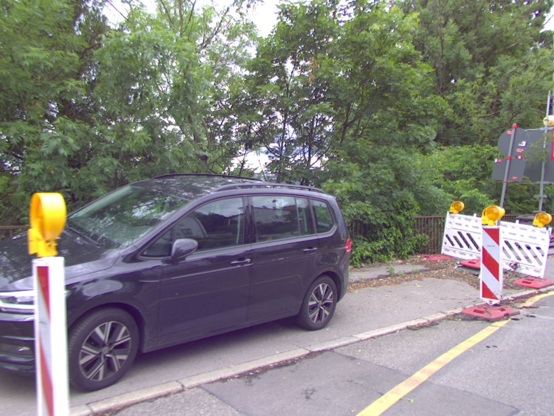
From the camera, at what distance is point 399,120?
38.8 ft

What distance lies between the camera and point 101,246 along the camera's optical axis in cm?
346

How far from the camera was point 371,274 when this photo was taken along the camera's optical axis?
839 cm

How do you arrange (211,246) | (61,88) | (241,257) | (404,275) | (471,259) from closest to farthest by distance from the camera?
(211,246) → (241,257) → (61,88) → (404,275) → (471,259)

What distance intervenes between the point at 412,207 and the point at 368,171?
1.58 m

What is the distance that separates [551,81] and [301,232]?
533 inches

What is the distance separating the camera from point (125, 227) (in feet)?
17.2

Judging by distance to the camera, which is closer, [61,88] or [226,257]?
[226,257]

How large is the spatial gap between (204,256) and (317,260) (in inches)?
64.8

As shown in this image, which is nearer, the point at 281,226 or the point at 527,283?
the point at 281,226

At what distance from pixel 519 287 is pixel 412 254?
7.71ft

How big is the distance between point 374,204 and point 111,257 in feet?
24.1

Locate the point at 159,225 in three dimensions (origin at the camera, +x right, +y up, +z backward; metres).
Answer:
(-1.02, -0.15, -3.82)

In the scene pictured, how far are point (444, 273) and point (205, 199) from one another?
6.47m

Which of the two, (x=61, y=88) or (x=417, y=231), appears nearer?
(x=61, y=88)

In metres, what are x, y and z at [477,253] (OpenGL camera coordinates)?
(4.33, -0.95, -10.59)

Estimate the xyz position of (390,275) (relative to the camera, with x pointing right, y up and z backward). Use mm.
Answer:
(2011, -1167, -8484)

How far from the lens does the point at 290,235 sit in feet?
16.7

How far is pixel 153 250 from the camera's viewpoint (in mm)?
3729

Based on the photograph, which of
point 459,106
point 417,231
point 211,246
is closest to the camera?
point 211,246

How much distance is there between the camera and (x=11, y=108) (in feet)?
26.6

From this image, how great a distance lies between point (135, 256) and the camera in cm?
361

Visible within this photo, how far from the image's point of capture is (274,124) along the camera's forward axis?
12.8 m
